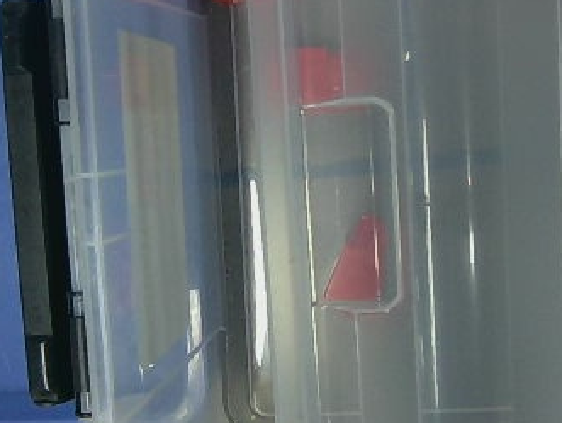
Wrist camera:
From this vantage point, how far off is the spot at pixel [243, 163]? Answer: about 0.477 m
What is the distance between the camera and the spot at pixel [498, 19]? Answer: about 0.452 m
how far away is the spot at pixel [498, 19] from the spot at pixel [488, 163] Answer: about 0.085 m
